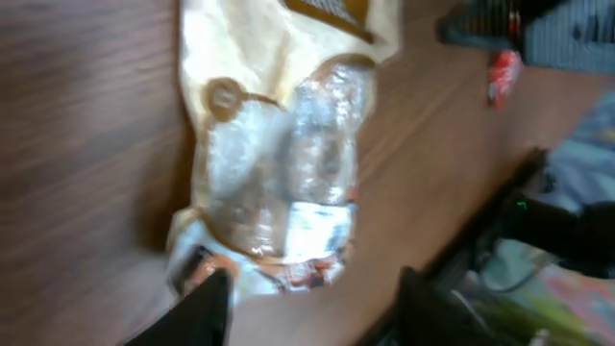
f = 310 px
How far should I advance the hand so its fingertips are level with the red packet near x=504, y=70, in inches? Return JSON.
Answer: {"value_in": 11.7}
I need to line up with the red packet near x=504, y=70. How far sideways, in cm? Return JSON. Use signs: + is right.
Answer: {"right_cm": 22.2}
